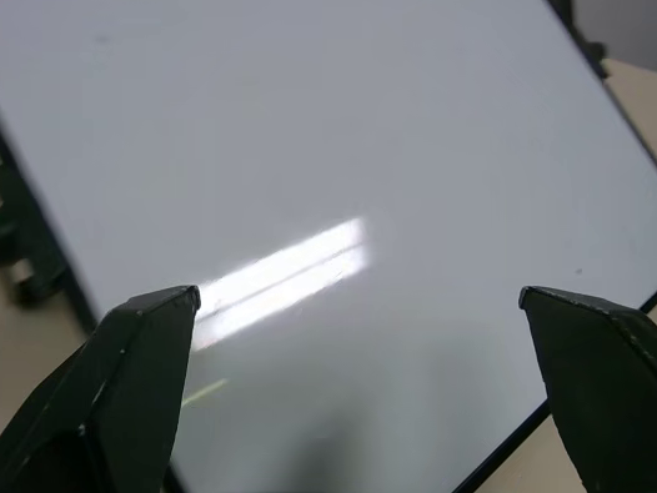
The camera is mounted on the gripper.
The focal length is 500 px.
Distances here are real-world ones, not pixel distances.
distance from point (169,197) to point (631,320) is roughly 5in
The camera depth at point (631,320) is 3in.
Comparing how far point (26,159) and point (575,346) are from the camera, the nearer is point (575,346).
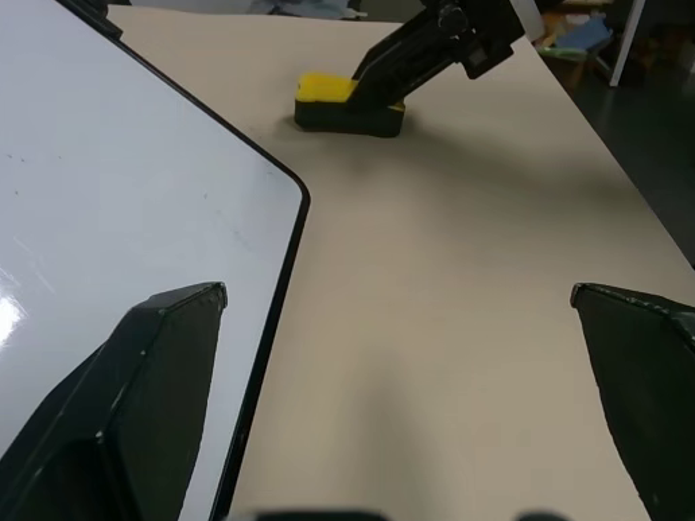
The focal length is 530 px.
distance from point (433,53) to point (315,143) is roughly 4in
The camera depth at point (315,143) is 13in.
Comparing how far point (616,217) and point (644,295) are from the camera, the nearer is point (644,295).
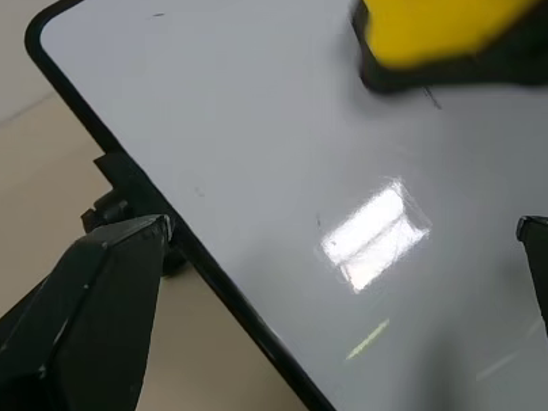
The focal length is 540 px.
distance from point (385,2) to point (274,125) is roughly 2in
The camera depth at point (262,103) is 6in.
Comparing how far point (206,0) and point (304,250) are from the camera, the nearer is point (304,250).
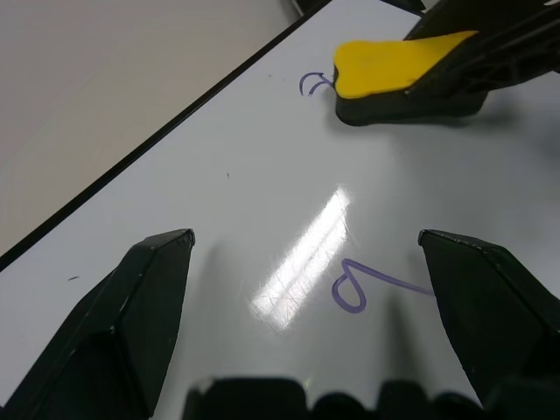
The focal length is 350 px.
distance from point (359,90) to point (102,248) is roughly 5in
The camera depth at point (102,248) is 5in.
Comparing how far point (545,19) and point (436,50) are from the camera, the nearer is point (545,19).
